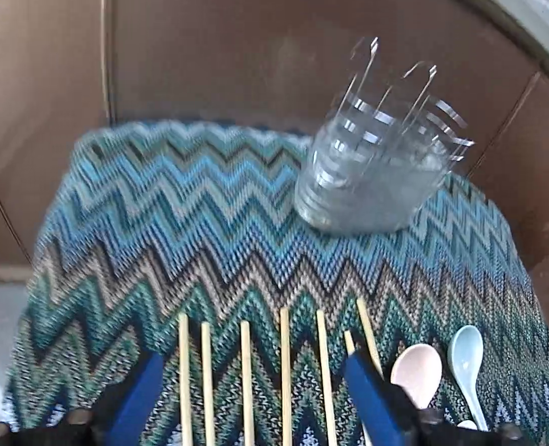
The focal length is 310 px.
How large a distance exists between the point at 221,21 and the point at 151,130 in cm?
15.2

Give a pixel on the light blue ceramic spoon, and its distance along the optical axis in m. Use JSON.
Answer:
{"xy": [466, 350], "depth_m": 0.221}

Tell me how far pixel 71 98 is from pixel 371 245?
394 millimetres

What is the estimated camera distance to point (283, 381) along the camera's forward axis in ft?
0.614

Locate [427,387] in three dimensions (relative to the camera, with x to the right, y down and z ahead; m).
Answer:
(0.123, 0.123, 0.195)

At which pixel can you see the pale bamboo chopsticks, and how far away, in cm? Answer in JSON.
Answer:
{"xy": [249, 436], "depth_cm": 15.7}

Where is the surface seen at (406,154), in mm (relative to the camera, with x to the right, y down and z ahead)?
(113, -62, 247)

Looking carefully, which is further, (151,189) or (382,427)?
(151,189)

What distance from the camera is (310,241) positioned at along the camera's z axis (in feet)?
0.917

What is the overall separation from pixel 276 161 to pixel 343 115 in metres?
0.132

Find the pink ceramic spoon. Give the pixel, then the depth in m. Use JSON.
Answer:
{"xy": [416, 372], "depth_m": 0.198}

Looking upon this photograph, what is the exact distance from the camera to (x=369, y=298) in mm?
253

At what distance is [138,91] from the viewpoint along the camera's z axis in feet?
1.075

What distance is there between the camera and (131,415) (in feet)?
0.224

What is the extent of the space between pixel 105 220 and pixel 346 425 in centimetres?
24.9

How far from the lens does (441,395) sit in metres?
0.206

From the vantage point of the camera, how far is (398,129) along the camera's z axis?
23.0 cm

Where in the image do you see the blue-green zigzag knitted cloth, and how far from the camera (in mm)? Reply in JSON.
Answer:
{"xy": [209, 213], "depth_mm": 273}

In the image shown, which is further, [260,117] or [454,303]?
[260,117]

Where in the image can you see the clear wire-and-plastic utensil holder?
(366, 189)

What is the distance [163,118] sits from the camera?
1.186 feet

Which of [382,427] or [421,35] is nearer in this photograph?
[382,427]
